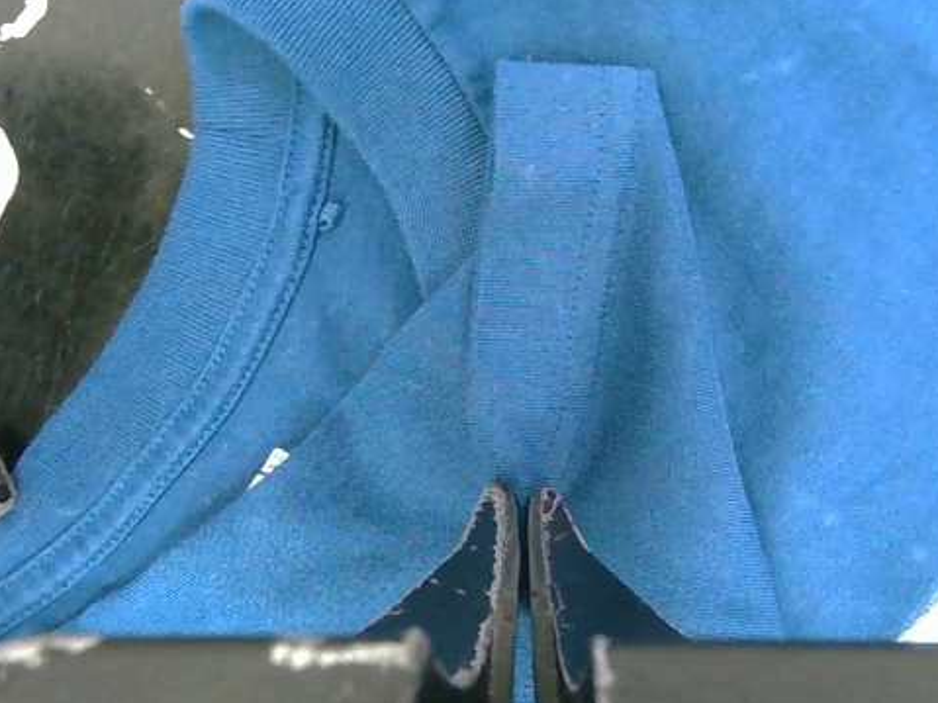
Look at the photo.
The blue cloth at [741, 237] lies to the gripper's right.
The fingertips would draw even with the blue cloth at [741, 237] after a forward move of 0.035 m.
